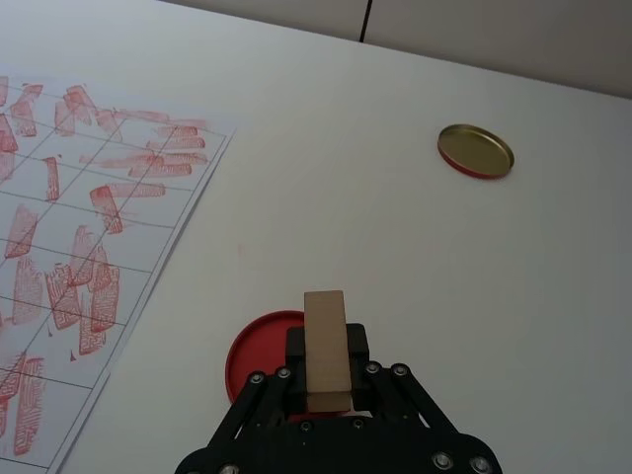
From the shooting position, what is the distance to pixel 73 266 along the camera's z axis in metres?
0.225

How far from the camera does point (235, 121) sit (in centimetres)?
30.6

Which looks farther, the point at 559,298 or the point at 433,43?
the point at 433,43

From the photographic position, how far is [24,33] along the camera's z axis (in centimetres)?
33.6

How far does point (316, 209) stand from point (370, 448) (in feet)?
0.600

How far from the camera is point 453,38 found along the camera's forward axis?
405mm

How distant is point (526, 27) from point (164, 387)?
44.9cm

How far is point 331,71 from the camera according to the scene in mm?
359

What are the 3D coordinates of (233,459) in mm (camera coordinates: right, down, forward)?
(-22, 58, 101)

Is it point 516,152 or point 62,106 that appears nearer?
point 62,106

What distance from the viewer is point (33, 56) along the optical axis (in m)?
0.320

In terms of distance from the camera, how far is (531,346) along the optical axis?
23.3cm

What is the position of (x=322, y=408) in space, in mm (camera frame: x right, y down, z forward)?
(2, 67, 151)

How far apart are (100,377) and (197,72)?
25.6 cm

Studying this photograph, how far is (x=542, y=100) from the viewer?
1.240 feet

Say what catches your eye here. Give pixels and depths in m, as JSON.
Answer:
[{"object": "disc", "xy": [476, 151], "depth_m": 0.319}, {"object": "stamp", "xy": [326, 318], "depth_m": 0.165}]

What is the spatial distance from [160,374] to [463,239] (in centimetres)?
20.9

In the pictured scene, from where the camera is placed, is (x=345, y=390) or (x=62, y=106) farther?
(x=62, y=106)
